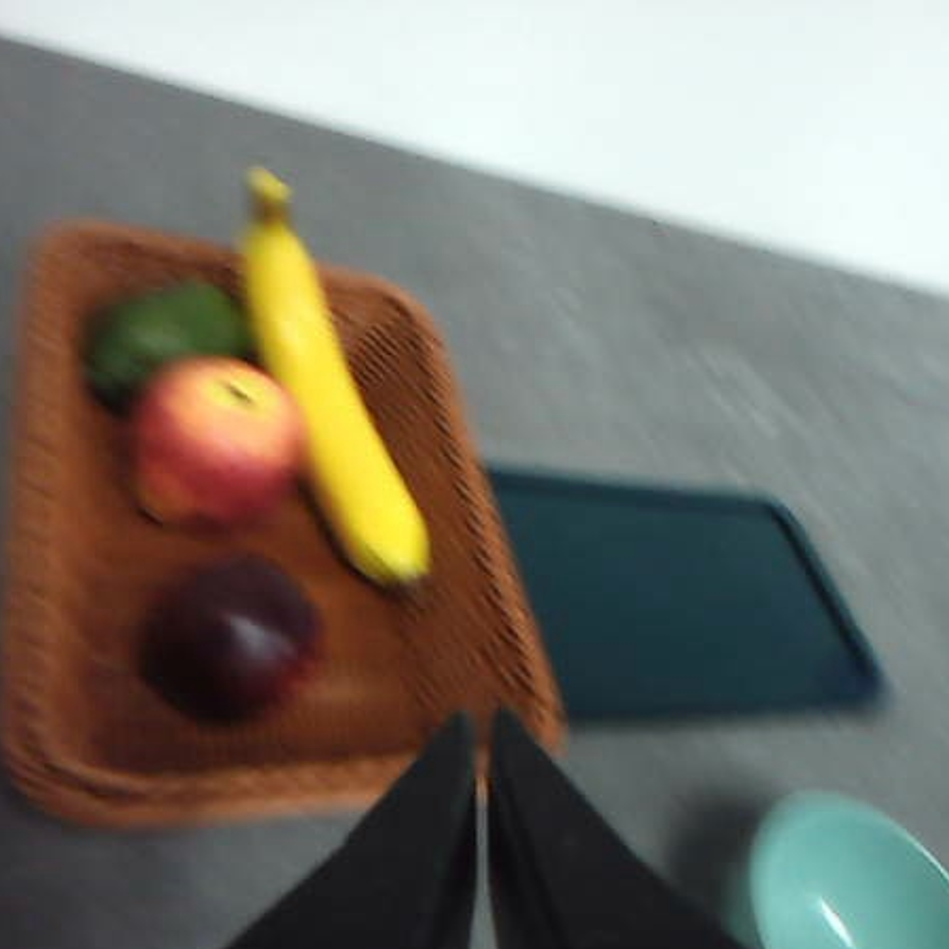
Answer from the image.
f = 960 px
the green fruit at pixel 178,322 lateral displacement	Left by 135 millimetres.
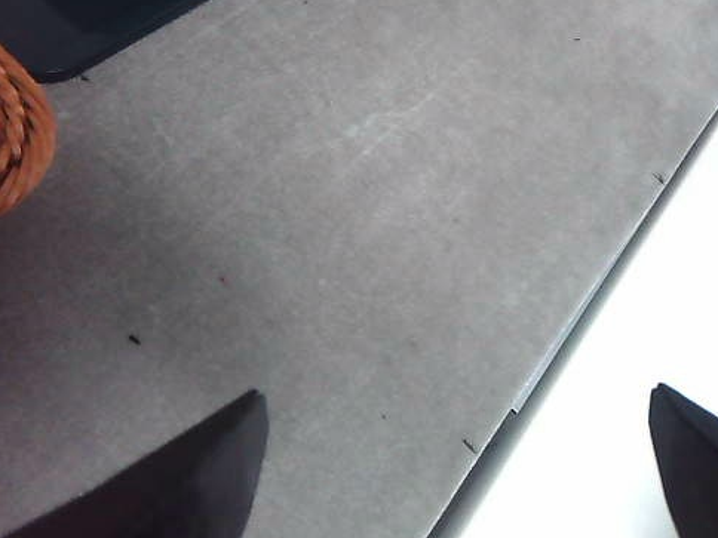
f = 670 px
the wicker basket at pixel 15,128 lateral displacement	Left by 152 millimetres.
